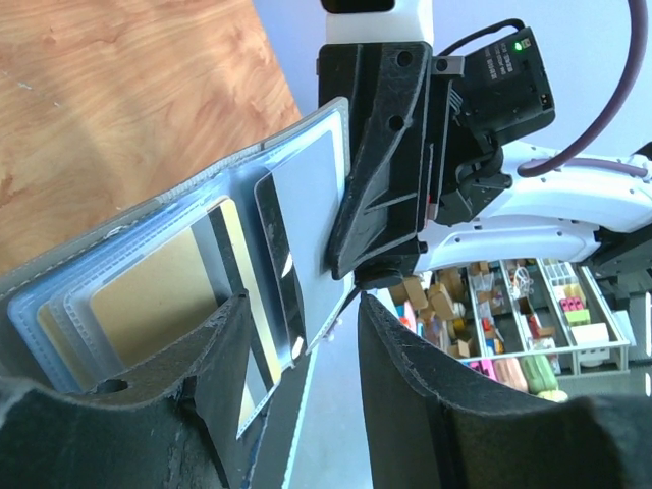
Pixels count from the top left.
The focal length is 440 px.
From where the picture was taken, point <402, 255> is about 0.47 meters away.
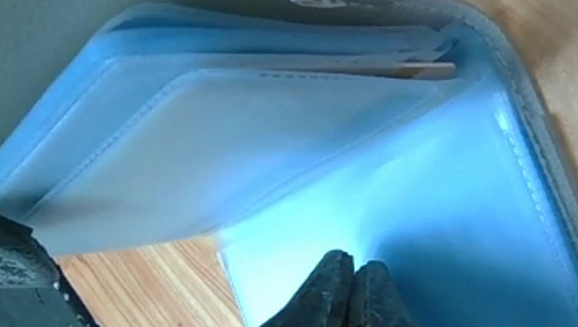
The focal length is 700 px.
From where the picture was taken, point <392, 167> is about 0.14 meters away.
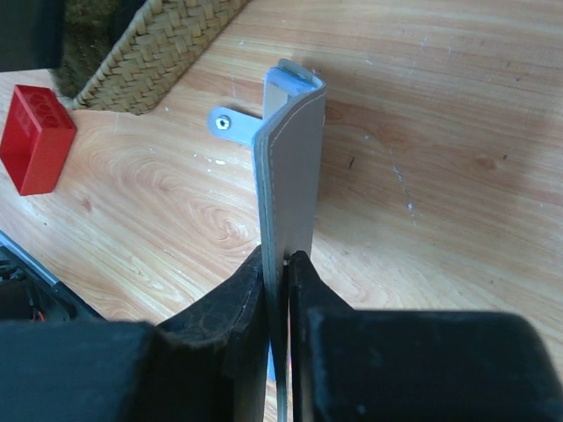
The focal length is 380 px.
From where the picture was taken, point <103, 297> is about 0.41 meters away.
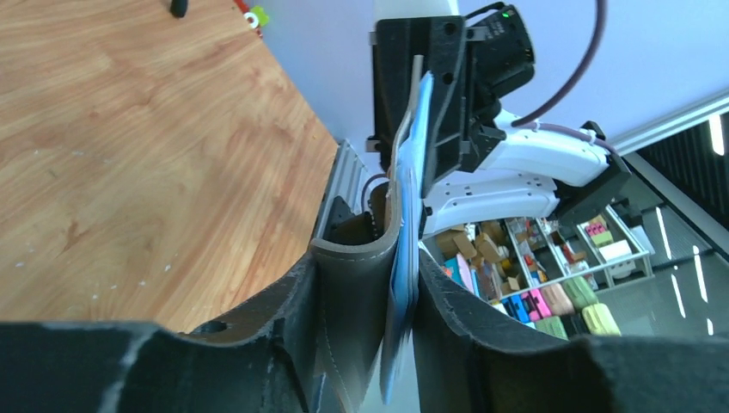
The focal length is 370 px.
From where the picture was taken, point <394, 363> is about 0.12 meters away.
